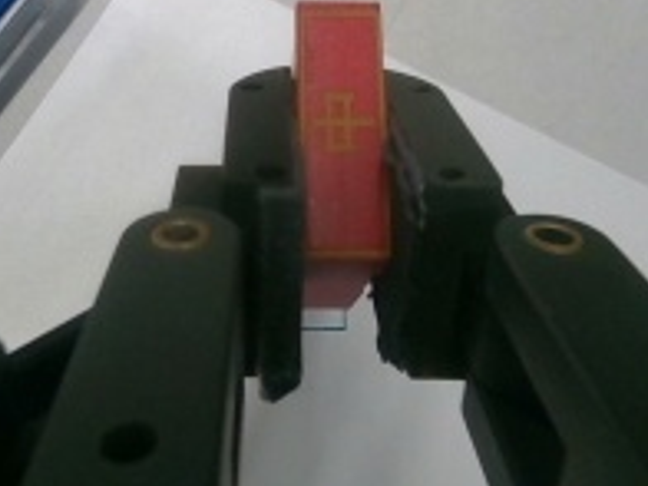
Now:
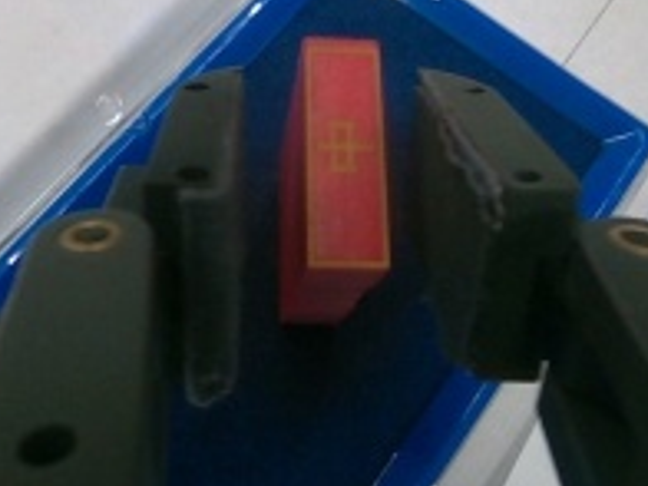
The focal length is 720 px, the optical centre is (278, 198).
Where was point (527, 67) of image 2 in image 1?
out of view
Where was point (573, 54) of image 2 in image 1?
out of view
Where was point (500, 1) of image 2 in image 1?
out of view
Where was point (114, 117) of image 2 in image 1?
out of view
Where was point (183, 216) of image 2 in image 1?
on the gripper
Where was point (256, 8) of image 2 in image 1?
out of view
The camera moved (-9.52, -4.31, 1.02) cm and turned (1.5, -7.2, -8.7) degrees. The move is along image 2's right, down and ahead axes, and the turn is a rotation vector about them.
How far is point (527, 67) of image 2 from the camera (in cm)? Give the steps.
Match in image 1: out of view, so can't triangulate
Depth ~ 14.9 cm
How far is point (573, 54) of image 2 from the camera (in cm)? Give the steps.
Match in image 1: out of view, so can't triangulate
Depth ~ 16.8 cm
